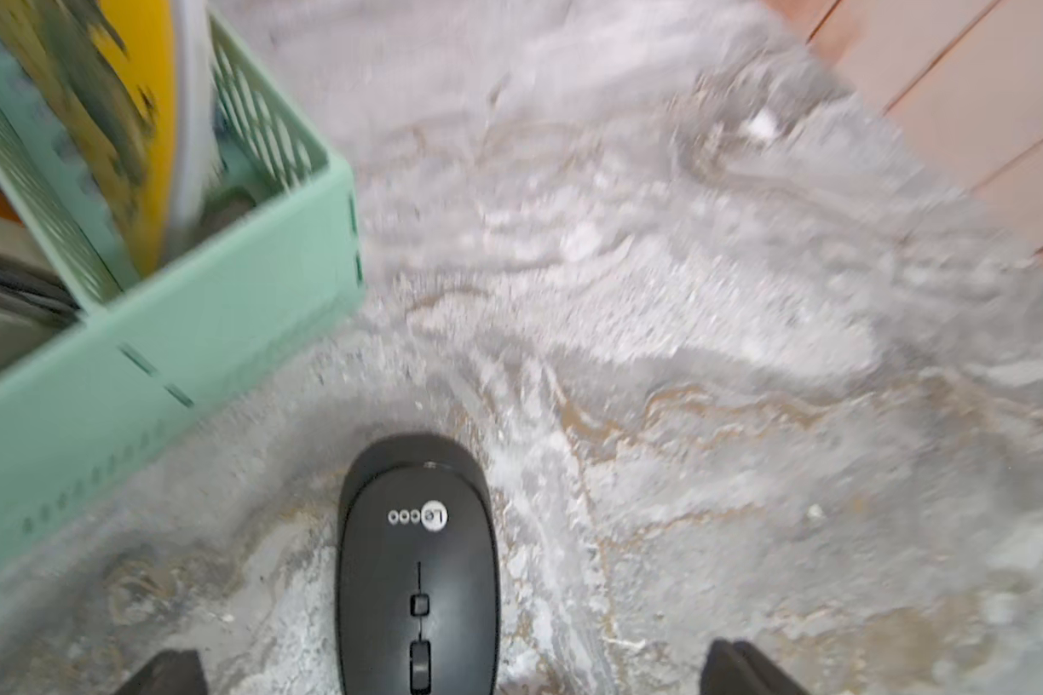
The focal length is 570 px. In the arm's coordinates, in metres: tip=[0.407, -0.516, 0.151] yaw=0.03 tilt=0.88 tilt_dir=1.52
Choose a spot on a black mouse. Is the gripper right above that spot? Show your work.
Black mouse: pixel (418, 588)
Spot straight below the gripper: (423, 633)
Error right in the picture ≈ -0.002 m
Error up in the picture ≈ 0.013 m
Picture right, in the arm's axes = (cos(yaw), sin(yaw)) = (cos(0.03), sin(0.03)) = (1.000, 0.030)
Picture up, in the arm's axes = (-sin(yaw), cos(yaw)) = (-0.030, 1.000)
Move = error right * picture right + error up * picture up = -0.002 * (1.000, 0.030) + 0.013 * (-0.030, 1.000) = (-0.002, 0.013) m
New position = tip + move = (0.407, -0.516) + (-0.002, 0.013) = (0.405, -0.503) m
Length of the move = sqrt((-0.002)^2 + 0.013^2) = 0.013 m
Lined up (within 0.02 m)? 0.013 < 0.02, so yes
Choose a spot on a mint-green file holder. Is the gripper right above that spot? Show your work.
Mint-green file holder: pixel (23, 456)
Spot straight below the gripper: (423, 633)
Error right in the picture ≈ -0.116 m
Error up in the picture ≈ 0.045 m
Picture right, in the arm's axes = (cos(yaw), sin(yaw)) = (cos(0.03), sin(0.03)) = (1.000, 0.030)
Picture up, in the arm's axes = (-sin(yaw), cos(yaw)) = (-0.030, 1.000)
Move = error right * picture right + error up * picture up = -0.116 * (1.000, 0.030) + 0.045 * (-0.030, 1.000) = (-0.117, 0.042) m
New position = tip + move = (0.407, -0.516) + (-0.117, 0.042) = (0.290, -0.474) m
Length of the move = sqrt((-0.117)^2 + 0.042^2) = 0.124 m
Lined up (within 0.02 m)? 0.124 >= 0.02, so no
